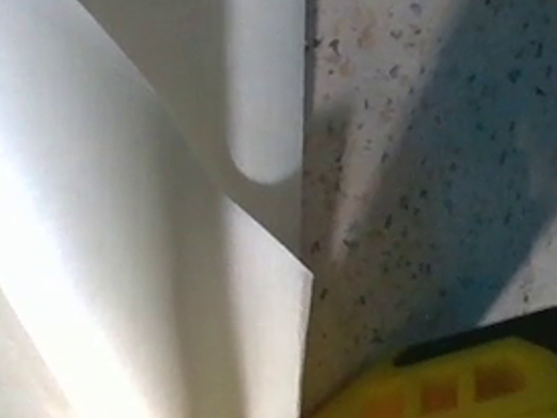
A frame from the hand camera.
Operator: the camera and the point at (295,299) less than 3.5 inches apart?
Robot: No.
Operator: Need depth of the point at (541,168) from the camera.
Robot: 7.4 inches.
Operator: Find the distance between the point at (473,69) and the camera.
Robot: 6.4 inches.
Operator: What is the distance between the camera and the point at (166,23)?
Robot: 4.6 inches.
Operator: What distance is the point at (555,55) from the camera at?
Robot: 7.1 inches.
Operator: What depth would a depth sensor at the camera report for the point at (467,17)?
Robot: 6.2 inches.
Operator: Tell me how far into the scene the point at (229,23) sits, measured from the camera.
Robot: 4.8 inches.
